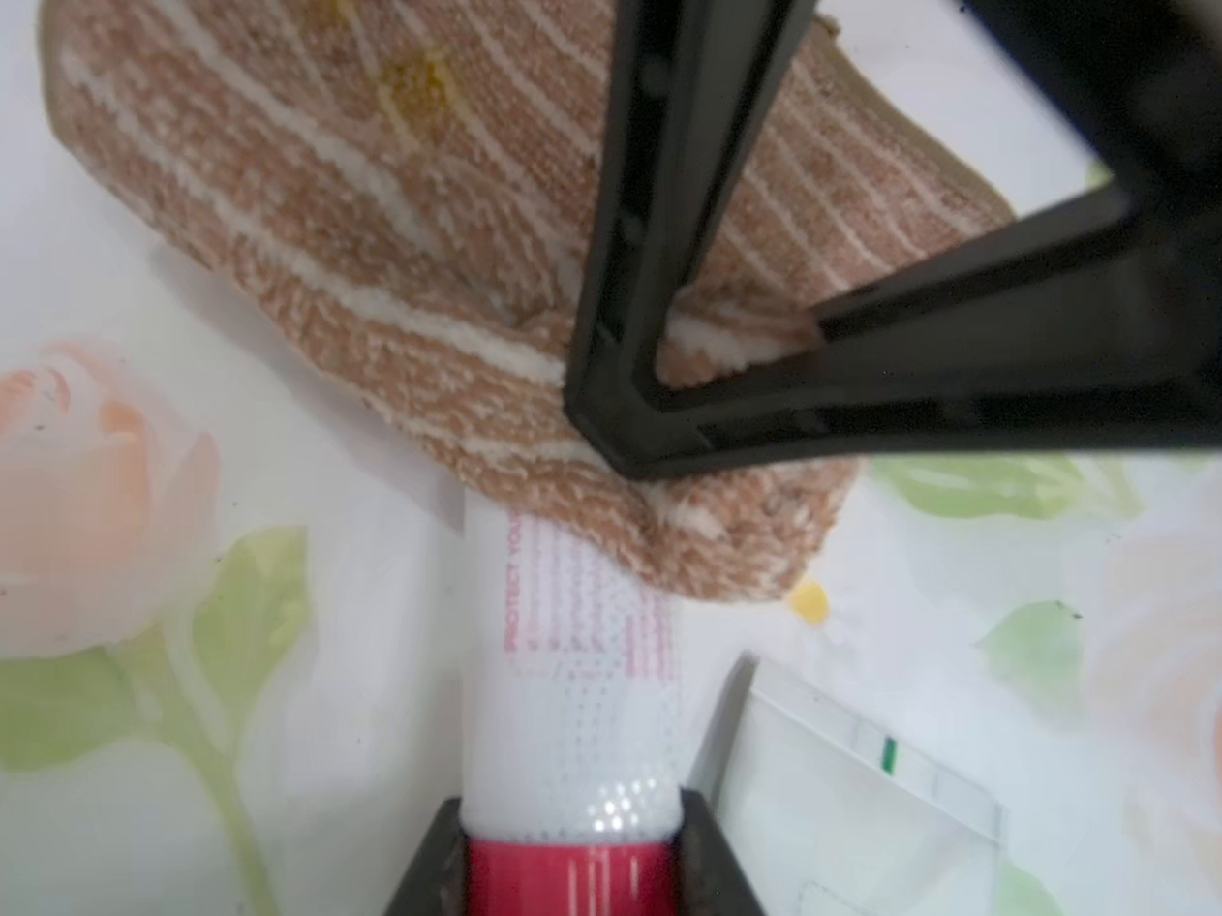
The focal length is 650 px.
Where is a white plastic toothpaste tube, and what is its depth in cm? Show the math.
Location: (573, 697)
Edge pixels: (463, 776), (678, 780)
Size in the image = √((678 - 463)² + (780 - 776)²) = 215 px
True size ≈ 2.8 cm
Distance = focal length · true size / size in the image = 650 · 2.8 / 215 = 8.5 cm
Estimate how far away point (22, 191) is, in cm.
11.6
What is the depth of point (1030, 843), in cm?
11.2
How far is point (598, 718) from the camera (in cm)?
8.4
